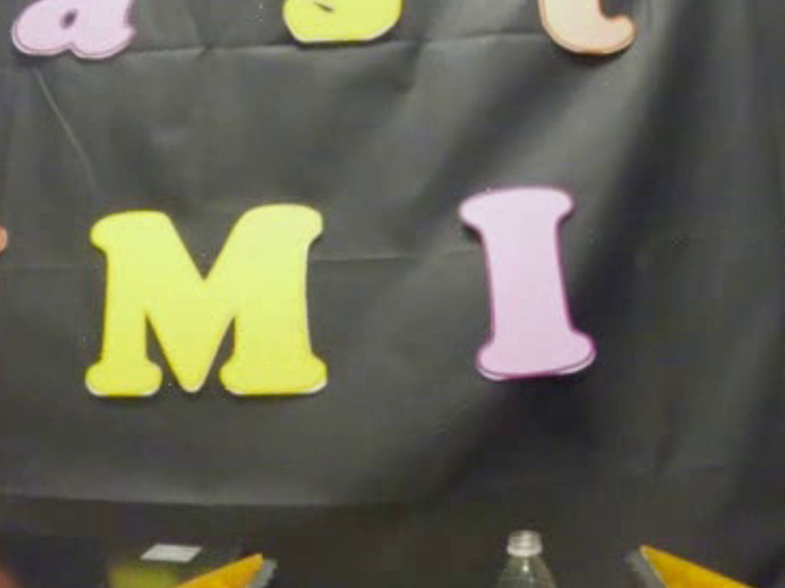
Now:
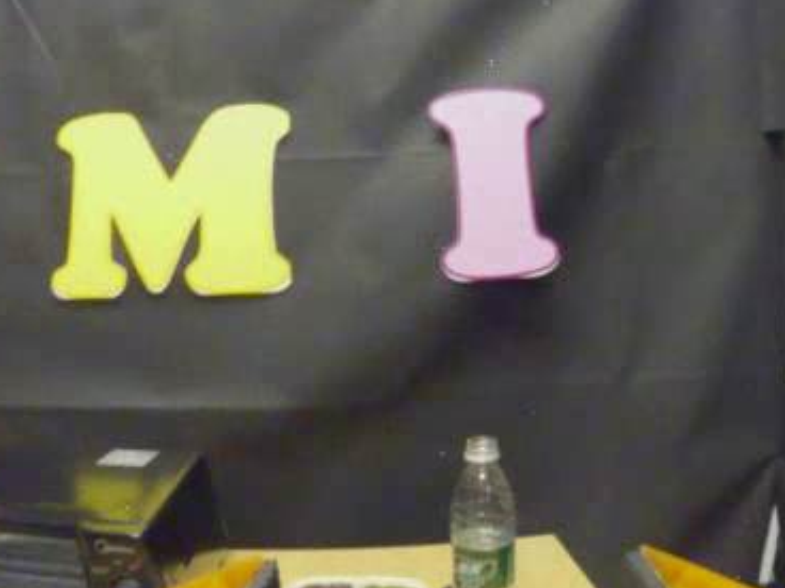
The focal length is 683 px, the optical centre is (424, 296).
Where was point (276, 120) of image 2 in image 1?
[308, 221]
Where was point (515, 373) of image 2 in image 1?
[554, 468]
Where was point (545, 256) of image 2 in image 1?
[579, 352]
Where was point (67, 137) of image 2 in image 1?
[100, 234]
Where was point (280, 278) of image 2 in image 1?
[315, 378]
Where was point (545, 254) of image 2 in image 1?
[579, 350]
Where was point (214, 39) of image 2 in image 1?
[244, 137]
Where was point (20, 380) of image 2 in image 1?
[56, 472]
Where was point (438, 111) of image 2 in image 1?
[468, 212]
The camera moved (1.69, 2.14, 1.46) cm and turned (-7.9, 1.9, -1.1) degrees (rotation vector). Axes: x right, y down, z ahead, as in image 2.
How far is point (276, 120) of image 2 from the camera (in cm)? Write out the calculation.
Same point in image 1: (308, 221)
Lens distortion: too large to triangulate
Depth: about 93.2 cm
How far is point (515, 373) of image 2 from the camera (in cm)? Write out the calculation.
Same point in image 1: (554, 468)
Lens distortion: too large to triangulate
Depth: about 95.5 cm
